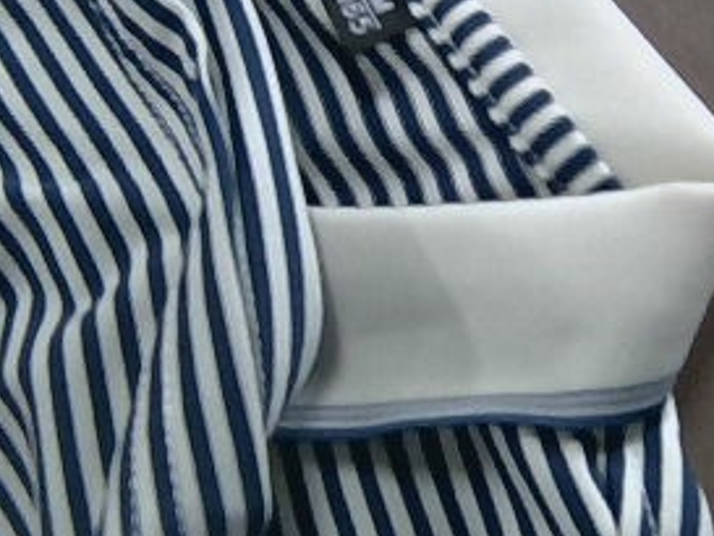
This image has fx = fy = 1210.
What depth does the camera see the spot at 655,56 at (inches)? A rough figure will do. 8 inches
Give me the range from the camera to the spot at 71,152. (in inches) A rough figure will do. 9 inches
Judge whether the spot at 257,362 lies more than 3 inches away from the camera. yes
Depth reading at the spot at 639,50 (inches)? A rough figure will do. 8 inches
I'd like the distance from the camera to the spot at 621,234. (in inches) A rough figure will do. 8 inches
